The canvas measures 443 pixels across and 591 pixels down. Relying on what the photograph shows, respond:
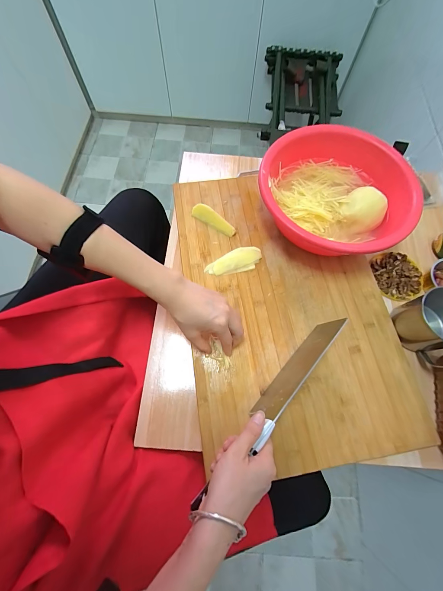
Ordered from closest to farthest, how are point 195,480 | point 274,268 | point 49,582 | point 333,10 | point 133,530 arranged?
point 49,582 → point 133,530 → point 195,480 → point 274,268 → point 333,10

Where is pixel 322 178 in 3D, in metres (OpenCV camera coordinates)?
(0.202, -0.233, 0.504)

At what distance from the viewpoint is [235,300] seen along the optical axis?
0.438m

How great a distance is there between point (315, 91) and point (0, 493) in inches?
59.48

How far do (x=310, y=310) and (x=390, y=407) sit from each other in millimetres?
189

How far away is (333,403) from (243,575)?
28.28 inches

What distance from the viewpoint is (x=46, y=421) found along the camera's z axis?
0.949 ft

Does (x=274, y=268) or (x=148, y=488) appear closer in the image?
(x=148, y=488)

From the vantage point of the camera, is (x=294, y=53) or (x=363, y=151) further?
(x=294, y=53)

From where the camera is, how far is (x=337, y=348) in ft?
1.365

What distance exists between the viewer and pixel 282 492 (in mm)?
434

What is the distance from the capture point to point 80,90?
4.258ft

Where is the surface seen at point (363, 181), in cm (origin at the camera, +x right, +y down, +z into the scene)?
(28.2, -22.8, 50.4)

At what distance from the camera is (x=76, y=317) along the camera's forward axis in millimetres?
400

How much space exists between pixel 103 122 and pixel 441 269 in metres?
1.736

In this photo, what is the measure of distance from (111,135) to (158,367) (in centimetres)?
147.1

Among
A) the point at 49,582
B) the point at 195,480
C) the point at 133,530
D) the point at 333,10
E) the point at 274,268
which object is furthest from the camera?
the point at 333,10

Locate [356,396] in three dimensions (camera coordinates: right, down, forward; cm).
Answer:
(21.2, 15.9, 39.7)

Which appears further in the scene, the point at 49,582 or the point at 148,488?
the point at 148,488

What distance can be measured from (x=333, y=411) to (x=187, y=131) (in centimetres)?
157.4

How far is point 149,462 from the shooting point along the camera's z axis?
1.190 feet

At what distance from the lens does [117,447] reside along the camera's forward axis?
13.39 inches

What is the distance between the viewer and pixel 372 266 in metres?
0.486
